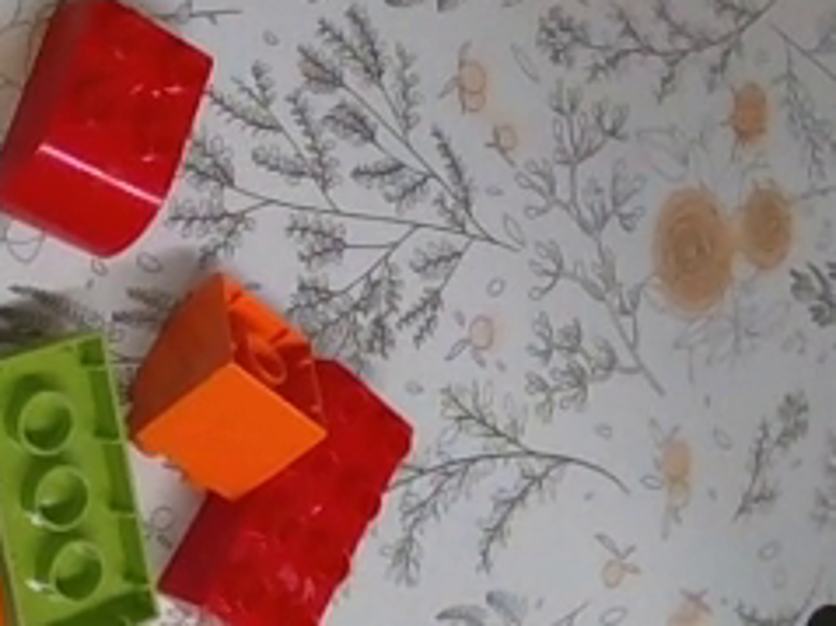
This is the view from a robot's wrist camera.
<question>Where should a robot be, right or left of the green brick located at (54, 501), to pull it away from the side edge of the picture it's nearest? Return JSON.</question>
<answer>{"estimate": "right"}</answer>
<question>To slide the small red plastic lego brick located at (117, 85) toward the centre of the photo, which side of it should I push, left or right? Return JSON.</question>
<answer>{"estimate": "left"}</answer>
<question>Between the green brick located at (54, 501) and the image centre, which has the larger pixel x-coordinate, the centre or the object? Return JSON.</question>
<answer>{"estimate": "the centre"}</answer>
